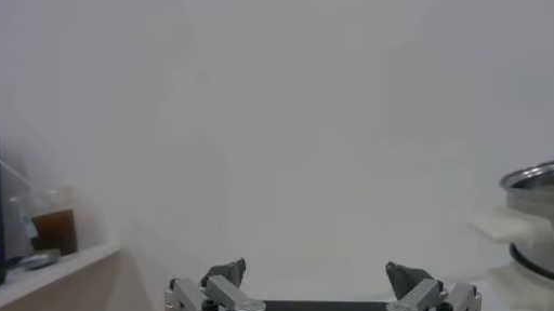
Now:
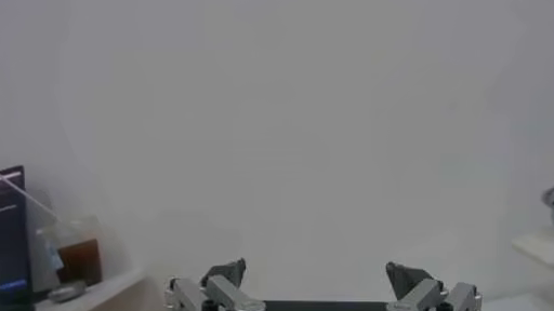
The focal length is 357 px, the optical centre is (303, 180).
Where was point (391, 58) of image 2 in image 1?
[372, 43]
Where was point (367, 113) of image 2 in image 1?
[346, 97]
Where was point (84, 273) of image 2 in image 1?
[59, 243]
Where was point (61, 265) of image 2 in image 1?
[35, 233]
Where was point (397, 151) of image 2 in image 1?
[374, 135]
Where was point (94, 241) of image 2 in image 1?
[70, 211]
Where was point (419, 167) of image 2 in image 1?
[394, 152]
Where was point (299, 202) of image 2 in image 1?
[276, 181]
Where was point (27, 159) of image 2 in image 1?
[2, 126]
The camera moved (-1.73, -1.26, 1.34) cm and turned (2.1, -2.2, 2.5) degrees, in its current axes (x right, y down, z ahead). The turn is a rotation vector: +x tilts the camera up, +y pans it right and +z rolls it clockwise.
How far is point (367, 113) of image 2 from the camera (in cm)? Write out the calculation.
In image 1: (346, 97)
Lens distortion: small
Corrected for the turn = (346, 97) rotated by (-2.1, 2.2, -2.5) degrees = (356, 108)
Parallax in x = 356 − 367 = -11 px
Pixels from centre = 356 − 303 = 53 px
Depth = (focal length × move right − pixels from centre × move ahead) / parallax = (357 × (-1.73) − 53 × 1.34) / (-11) = (-617.61 − 71.02) / (-11) = -688.63 / (-11) = 62.6 cm
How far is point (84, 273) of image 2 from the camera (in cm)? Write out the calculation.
In image 1: (59, 243)
Lens distortion: small
Corrected for the turn = (59, 243) rotated by (-2.1, 2.2, -2.5) degrees = (80, 265)
Parallax in y = 265 − 273 = -8 px, too small to triangulate
Depth by eye ≈ 63.3 cm
